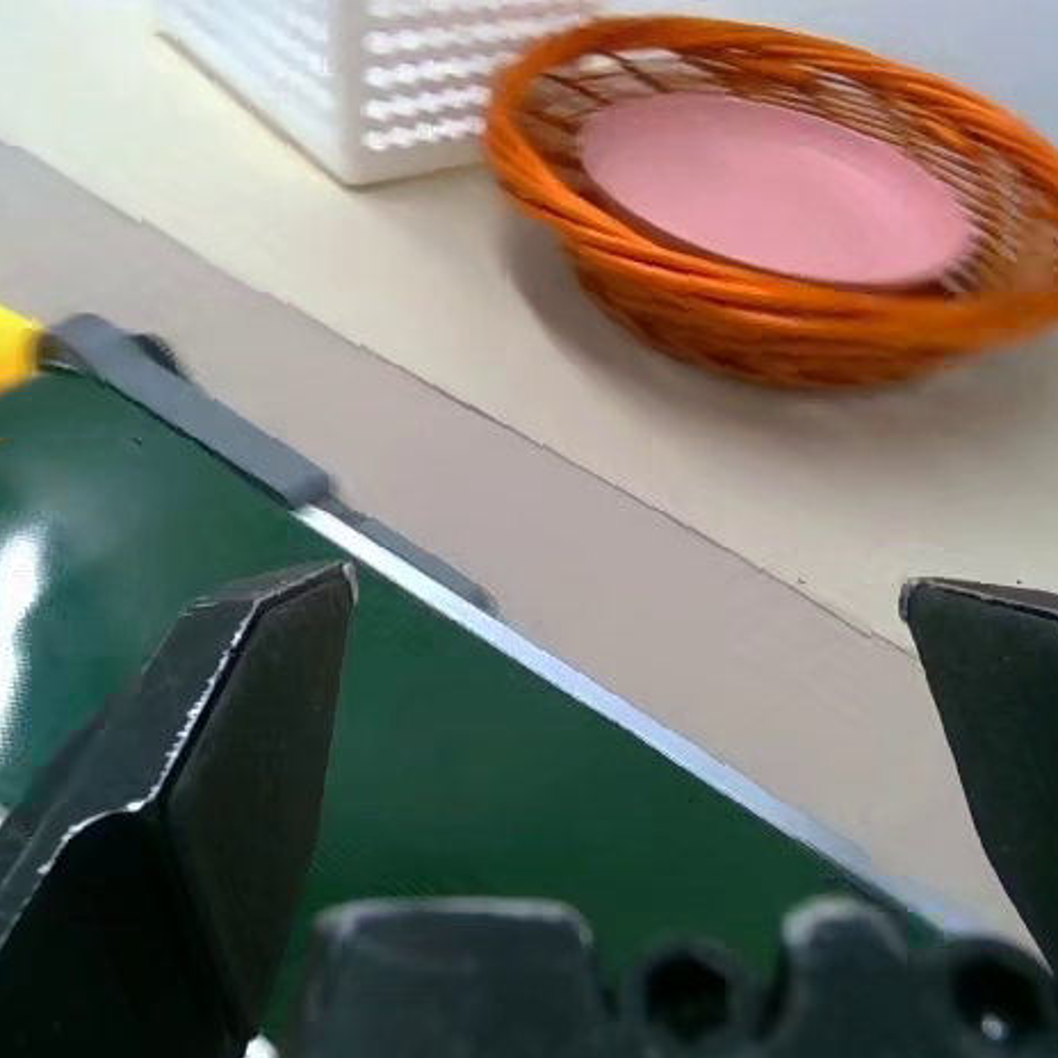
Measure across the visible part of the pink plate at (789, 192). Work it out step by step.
Actual span ≈ 16.7 cm
Edge pixels: (579, 137), (970, 240)
Span in pixels = √((970 - 579)² + (240 - 137)²) = 404 px
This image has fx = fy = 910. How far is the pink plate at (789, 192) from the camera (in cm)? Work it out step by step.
Distance = focal length · actual span / span in pixels = 910 · 16.7 / 404 = 37.6 cm
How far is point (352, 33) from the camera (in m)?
0.332
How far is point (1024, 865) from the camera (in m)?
0.081
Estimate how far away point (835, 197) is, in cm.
39.9
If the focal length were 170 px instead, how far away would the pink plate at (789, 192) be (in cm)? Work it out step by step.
Distance = focal length · actual span / span in pixels = 170 · 16.7 / 404 = 7.0 cm
